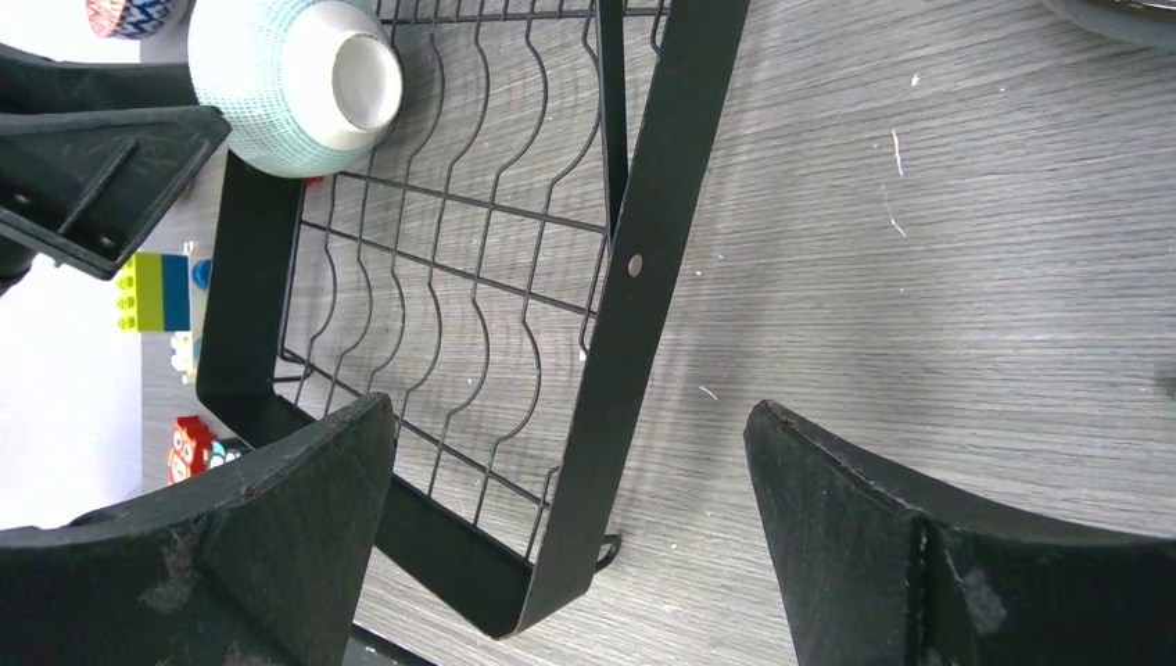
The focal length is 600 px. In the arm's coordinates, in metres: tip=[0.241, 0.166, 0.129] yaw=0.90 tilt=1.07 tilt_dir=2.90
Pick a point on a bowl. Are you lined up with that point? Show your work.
Bowl: pixel (291, 58)
Going straight down, the gripper lands at: (747, 395)
Error right in the image ≈ -0.179 m
Error up in the image ≈ 0.157 m
Image right, in the arm's axes = (cos(yaw), sin(yaw)) = (cos(0.90), sin(0.90)) = (0.622, 0.783)
Image up, in the arm's axes = (-sin(yaw), cos(yaw)) = (-0.783, 0.622)
Move = error right * image right + error up * image up = -0.179 * (0.622, 0.783) + 0.157 * (-0.783, 0.622) = (-0.234, -0.043) m
Goal = tip + move = (0.241, 0.166) + (-0.234, -0.043) = (0.007, 0.123) m
Length of the move = sqrt((-0.234)^2 + (-0.043)^2) = 0.238 m
Lined up (within 0.02 m)? 0.238 >= 0.02, so no
